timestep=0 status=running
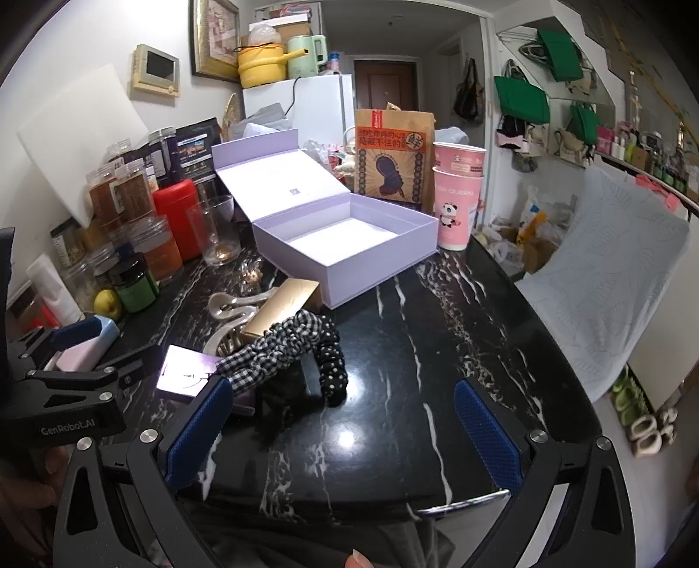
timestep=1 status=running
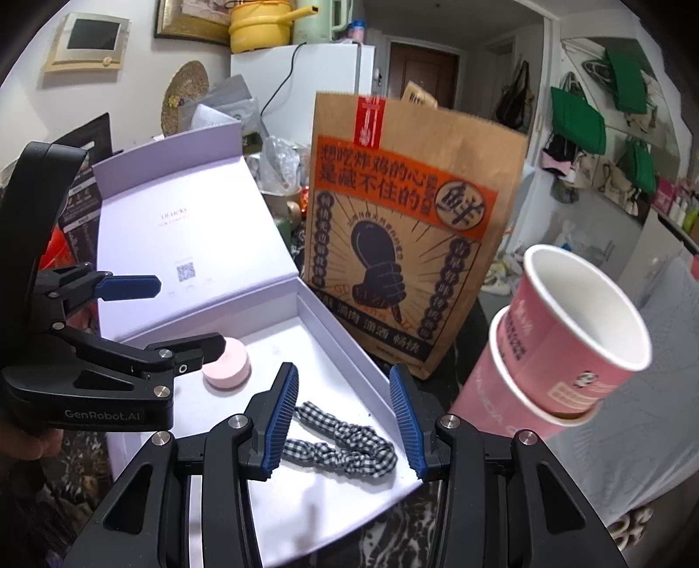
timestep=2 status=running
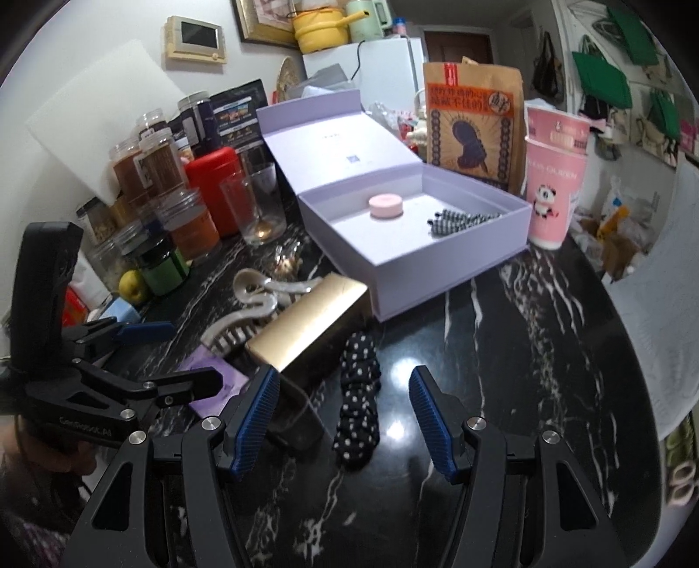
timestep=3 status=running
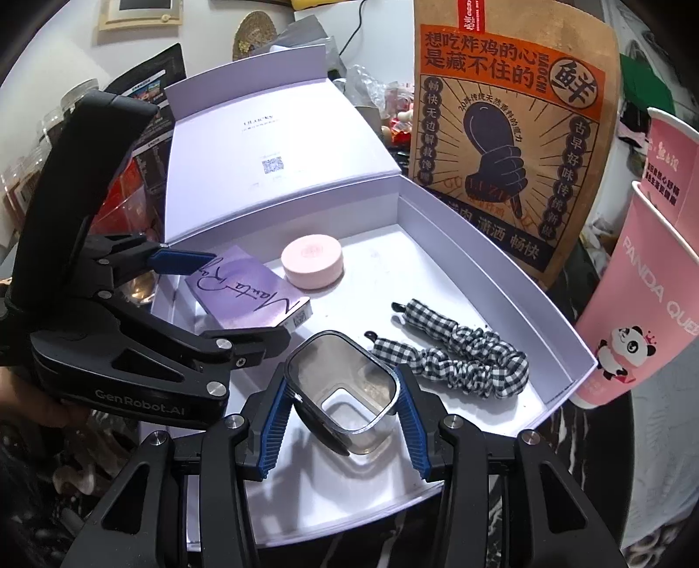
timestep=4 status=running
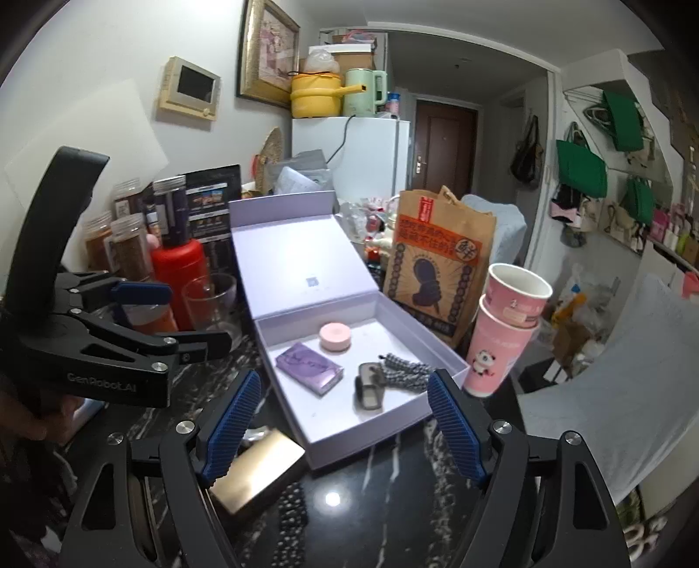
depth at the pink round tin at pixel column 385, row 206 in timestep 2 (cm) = 36.4
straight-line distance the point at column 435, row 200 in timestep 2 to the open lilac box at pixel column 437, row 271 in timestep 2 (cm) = 23.0
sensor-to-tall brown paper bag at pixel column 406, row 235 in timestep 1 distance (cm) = 19.0
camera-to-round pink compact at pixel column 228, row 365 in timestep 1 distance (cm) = 22.7
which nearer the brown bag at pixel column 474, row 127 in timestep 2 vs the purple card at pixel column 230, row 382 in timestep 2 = purple card
